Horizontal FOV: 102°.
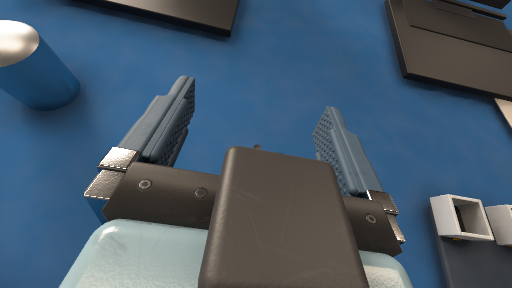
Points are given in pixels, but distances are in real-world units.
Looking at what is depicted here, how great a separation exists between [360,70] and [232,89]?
0.23m

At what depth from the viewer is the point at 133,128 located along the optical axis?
0.314 feet

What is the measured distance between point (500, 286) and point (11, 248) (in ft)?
1.62

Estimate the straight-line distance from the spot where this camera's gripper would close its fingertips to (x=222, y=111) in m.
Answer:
0.13

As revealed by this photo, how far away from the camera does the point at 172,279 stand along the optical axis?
4.9 centimetres

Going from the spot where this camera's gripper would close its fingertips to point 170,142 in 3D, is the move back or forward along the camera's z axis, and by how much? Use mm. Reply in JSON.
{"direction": "back", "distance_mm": 44}

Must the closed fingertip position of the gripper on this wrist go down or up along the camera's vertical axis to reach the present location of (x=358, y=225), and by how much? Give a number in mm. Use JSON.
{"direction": "down", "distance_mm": 55}

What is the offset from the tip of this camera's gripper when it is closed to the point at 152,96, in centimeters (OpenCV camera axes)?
(-13.6, -3.4, 11.2)

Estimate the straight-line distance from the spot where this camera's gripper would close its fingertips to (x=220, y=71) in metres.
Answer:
0.18

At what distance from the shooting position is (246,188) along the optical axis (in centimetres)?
4.7

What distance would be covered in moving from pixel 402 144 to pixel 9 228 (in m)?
0.46

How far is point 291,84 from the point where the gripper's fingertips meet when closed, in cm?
18.1

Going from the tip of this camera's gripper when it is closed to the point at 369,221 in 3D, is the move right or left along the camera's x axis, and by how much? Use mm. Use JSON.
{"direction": "right", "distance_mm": 38}

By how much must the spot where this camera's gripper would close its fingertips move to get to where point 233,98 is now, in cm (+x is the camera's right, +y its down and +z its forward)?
(-3.3, -3.6, 13.2)

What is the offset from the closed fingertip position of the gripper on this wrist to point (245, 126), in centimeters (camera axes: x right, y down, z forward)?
(-1.6, 0.4, 11.7)

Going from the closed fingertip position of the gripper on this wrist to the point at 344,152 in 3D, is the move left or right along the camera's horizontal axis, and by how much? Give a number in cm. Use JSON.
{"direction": "right", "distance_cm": 4.7}

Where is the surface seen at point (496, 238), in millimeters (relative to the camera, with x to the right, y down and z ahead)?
(292, 115, 252)

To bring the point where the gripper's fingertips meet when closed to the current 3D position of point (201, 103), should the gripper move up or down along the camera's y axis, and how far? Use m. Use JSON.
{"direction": "up", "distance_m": 0.027}

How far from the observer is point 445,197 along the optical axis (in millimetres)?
242

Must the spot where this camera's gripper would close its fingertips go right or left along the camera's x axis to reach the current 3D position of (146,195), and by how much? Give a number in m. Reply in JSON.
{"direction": "left", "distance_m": 0.036}
